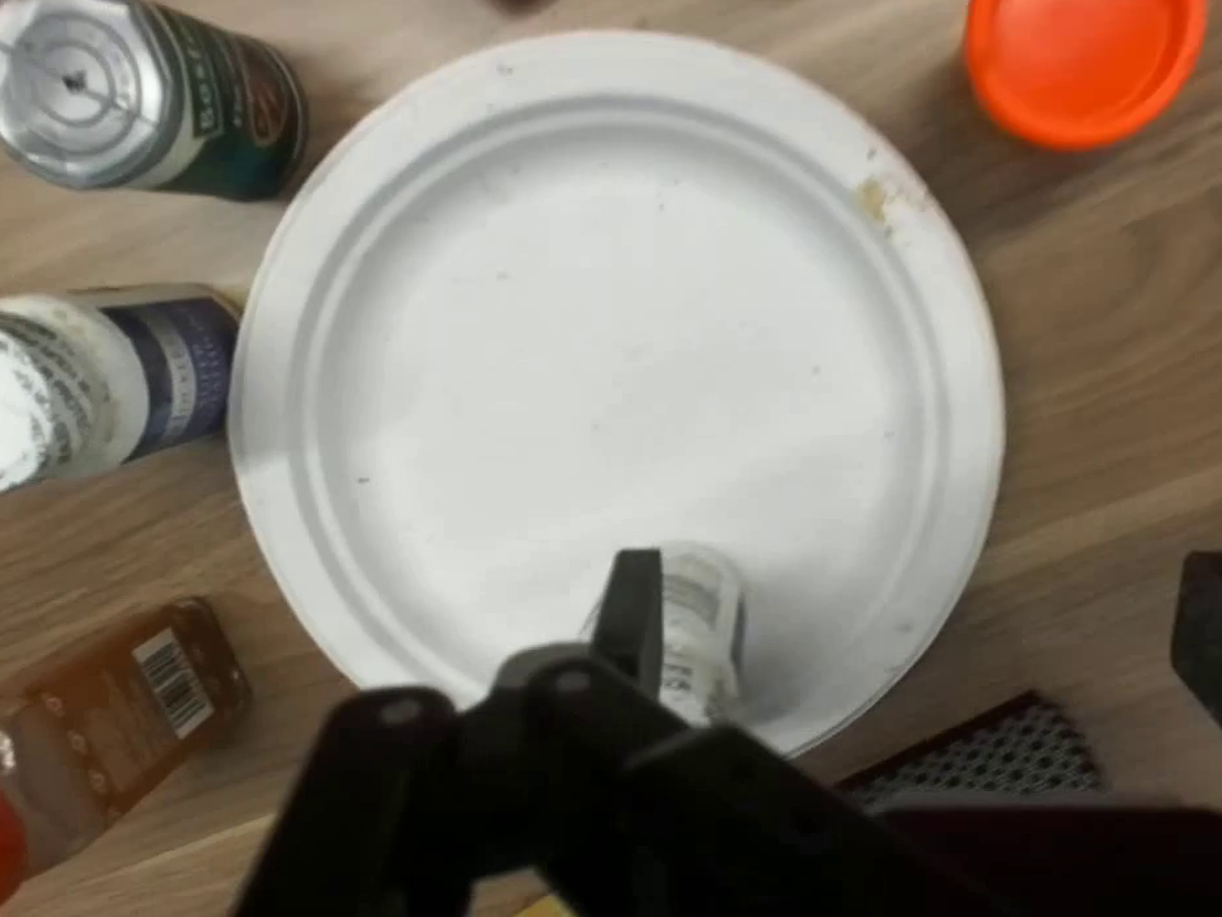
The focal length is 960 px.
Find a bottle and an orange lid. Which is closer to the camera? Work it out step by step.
Bottle: pixel (59, 751), depth ≈ 23.9 cm
Orange lid: pixel (1083, 41), depth ≈ 21.3 cm
Depths: 21.3 < 23.9
Answer: orange lid
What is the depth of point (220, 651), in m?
0.307
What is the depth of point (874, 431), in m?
0.288
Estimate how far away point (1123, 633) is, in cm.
30.2
